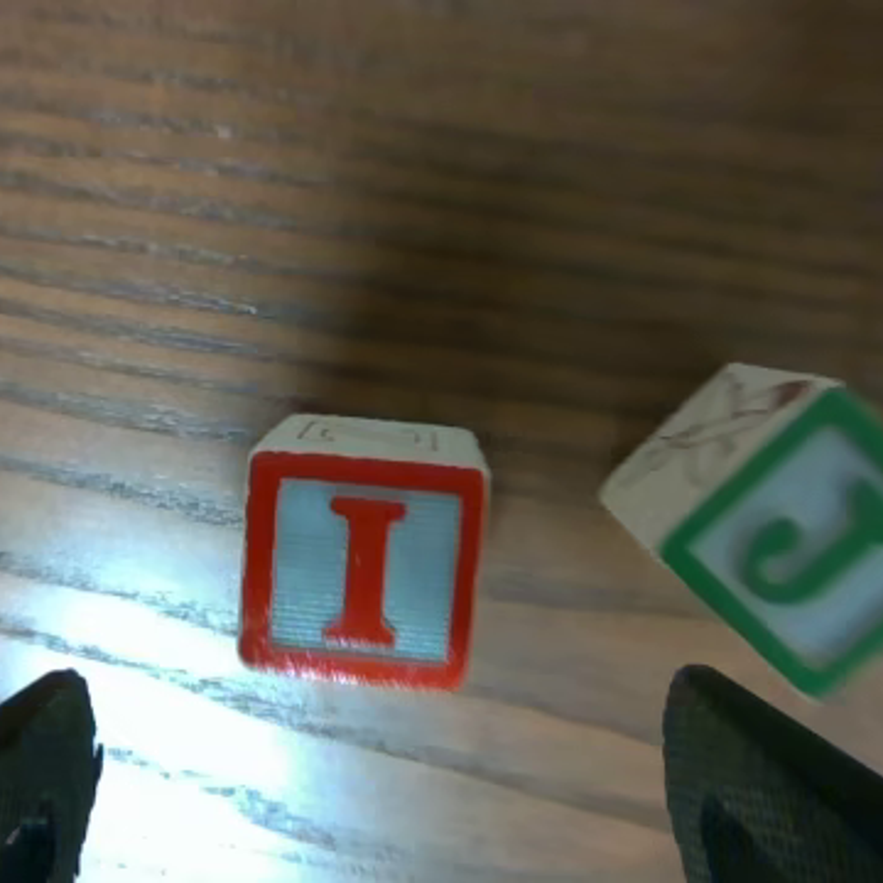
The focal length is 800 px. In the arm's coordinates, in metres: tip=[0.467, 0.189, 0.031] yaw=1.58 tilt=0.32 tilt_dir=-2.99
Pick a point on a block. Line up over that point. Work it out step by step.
Block: pixel (776, 494)
Where the gripper would land: (368, 706)
Gap right in the image ≈ 0.049 m
Gap up in the image ≈ 0.029 m
Image right, in the arm's axes = (cos(yaw), sin(yaw)) = (cos(1.58), sin(1.58)) = (-0.009, 1.000)
Image up, in the arm's axes = (-sin(yaw), cos(yaw)) = (-1.000, -0.009)
Move = gap right · image right + gap up · image up = 0.049 · (-0.009, 1.000) + 0.029 · (-1.000, -0.009) = (-0.029, 0.049) m
New position = tip + move = (0.467, 0.189) + (-0.029, 0.049) = (0.438, 0.238) m
Length of the move = √((-0.029)² + 0.049²) = 0.057 m
Lined up already (within 0.02 m)? 0.057 ≥ 0.02, so no
